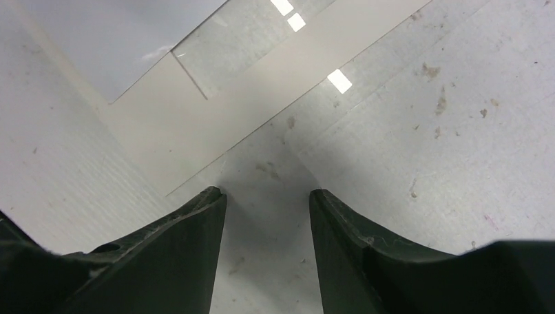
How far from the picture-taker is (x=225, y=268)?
0.535ft

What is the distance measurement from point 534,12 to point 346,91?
88 millimetres

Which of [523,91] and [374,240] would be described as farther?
[523,91]

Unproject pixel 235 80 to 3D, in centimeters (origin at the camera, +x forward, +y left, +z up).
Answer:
(14.3, 2.0, 3.6)

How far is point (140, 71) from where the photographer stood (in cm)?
14.4

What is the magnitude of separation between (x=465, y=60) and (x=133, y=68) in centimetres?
15.7

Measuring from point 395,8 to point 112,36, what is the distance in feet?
0.44

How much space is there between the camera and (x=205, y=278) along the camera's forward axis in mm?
111

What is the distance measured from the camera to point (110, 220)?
0.526ft

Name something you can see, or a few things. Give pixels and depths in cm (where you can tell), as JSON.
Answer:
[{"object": "clear shiny pane", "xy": [257, 41]}, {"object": "pale sheet", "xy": [189, 131], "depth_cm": 14.9}, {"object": "table", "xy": [429, 131], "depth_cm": 14.4}]

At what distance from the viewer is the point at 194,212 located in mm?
105

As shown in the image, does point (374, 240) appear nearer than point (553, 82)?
Yes

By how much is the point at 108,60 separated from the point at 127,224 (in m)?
0.09

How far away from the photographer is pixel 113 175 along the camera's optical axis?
0.15 m

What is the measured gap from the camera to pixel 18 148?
0.507 ft

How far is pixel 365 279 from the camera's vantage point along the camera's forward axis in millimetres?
66

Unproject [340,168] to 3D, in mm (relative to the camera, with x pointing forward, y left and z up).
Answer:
(150, -31, -6)

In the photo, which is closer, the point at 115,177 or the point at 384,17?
the point at 384,17
